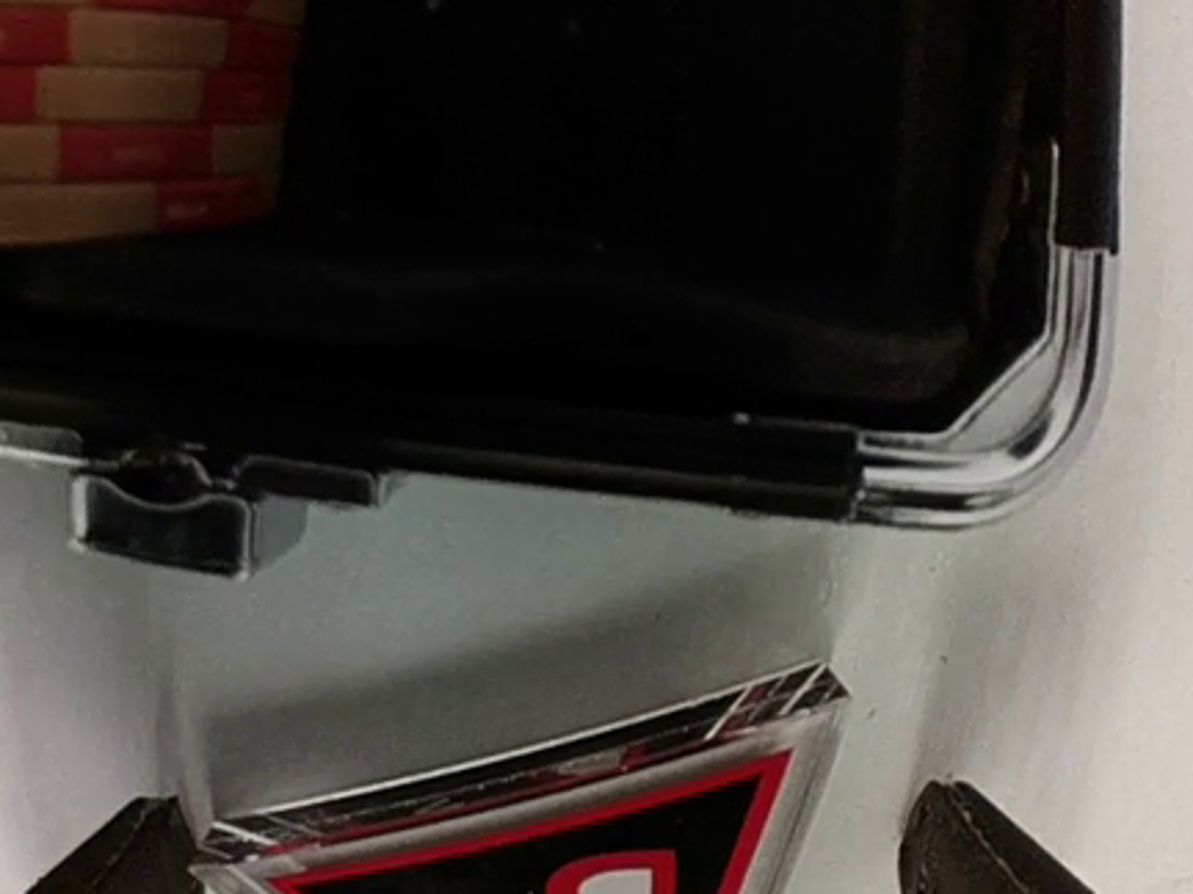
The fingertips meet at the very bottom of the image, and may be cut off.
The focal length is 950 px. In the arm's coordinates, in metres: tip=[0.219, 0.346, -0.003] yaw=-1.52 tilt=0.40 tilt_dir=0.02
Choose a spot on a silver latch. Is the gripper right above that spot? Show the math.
Silver latch: at (180, 509)
Going straight down, the gripper lands at: (545, 858)
Error right in the picture ≈ -0.022 m
Error up in the picture ≈ 0.047 m
Picture right, in the arm's axes = (cos(yaw), sin(yaw)) = (cos(-1.52), sin(-1.52)) = (0.051, -0.999)
Picture up, in the arm's axes = (-sin(yaw), cos(yaw)) = (0.999, 0.051)
Move = error right × picture right + error up × picture up = -0.022 × (0.051, -0.999) + 0.047 × (0.999, 0.051) = (0.046, 0.024) m
Target = tip + move = (0.219, 0.346) + (0.046, 0.024) = (0.265, 0.370) m
Length of the move = √(0.046² + 0.024²) = 0.052 m
Lined up (within 0.02 m)? 0.052 ≥ 0.02, so no
